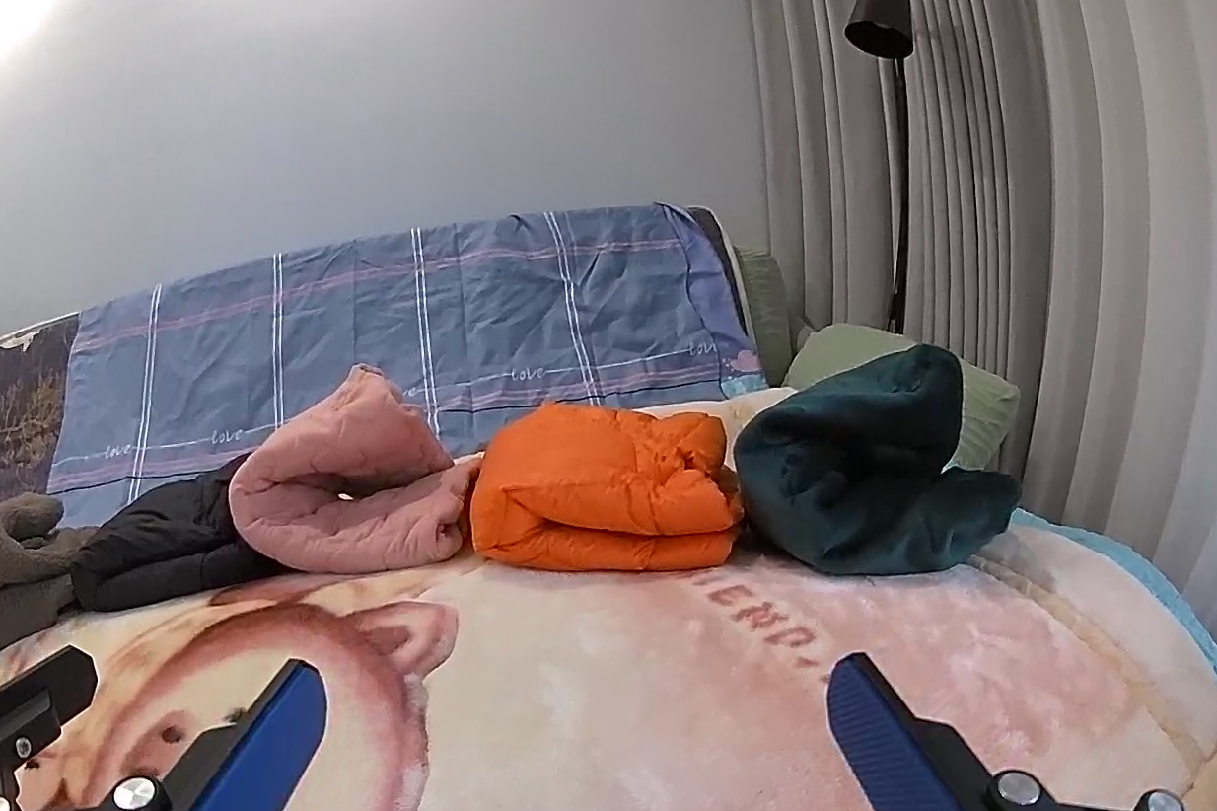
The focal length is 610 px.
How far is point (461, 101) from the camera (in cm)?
121.7
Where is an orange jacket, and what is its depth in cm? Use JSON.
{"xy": [610, 489], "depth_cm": 46.3}
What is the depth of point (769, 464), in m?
0.465
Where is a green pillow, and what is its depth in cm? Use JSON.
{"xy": [975, 401], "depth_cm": 81.1}
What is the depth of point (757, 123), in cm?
144.7
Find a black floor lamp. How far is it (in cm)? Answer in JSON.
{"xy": [882, 26], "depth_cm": 70.1}
